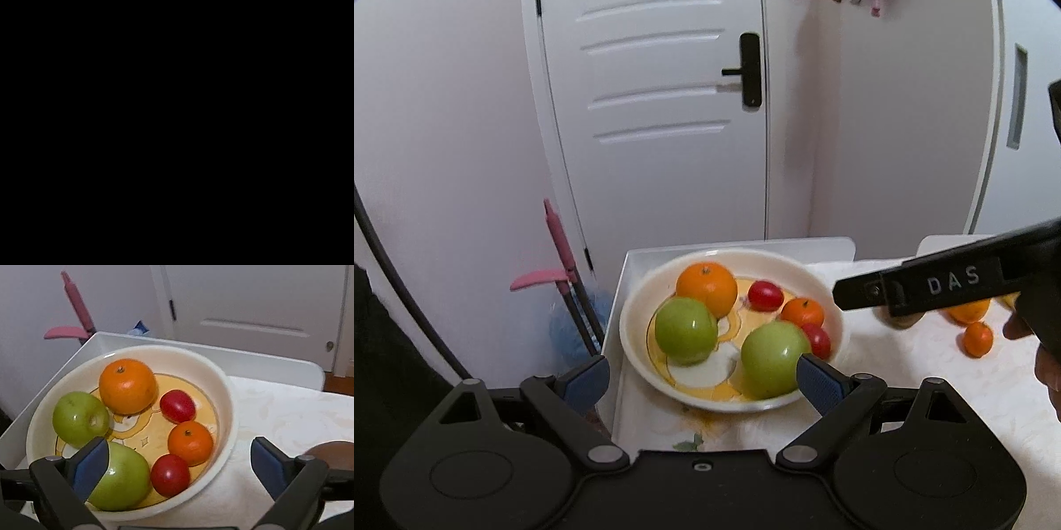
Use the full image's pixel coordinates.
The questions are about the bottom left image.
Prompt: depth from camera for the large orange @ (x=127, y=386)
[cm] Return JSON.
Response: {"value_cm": 29.3}

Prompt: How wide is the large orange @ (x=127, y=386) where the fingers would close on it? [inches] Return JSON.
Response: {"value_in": 2.3}

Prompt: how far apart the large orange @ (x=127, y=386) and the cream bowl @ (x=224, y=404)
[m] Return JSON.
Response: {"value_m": 0.093}

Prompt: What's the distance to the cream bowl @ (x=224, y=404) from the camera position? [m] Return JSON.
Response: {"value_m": 0.283}

